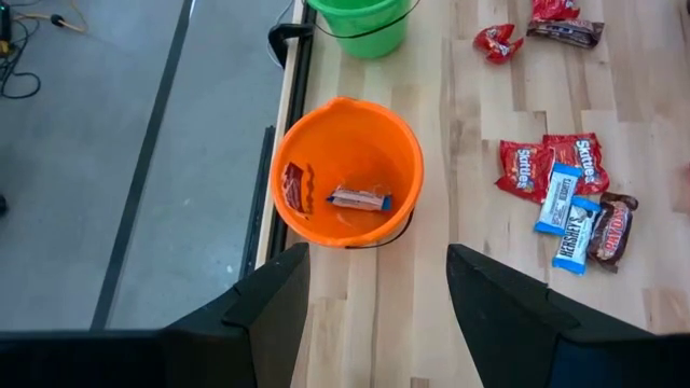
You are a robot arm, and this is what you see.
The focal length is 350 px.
To tow the orange pail farther from the dark brown candy bar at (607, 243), which way should the robot drag it, right or left?
left
If the picture were flipped upside down, would the dark brown candy bar be above the orange pail?
yes
With a barrier placed midway between the orange pail and the dark brown candy bar, which side of it in the image, right or left, would the arm reach to grab the dark brown candy bar?
right
If you guide a person sharing the camera's view toward the red candy at (525, 157) by clock directions, with 12 straight ahead, is it closer to 3 o'clock or 9 o'clock?
3 o'clock
Using top-left origin pixel coordinates, which of the orange pail or the dark brown candy bar has the maximum vertical coordinate?
the dark brown candy bar
After mirroring the image top-to-bottom, is the red candy at (525, 157) on the right or left side?
right
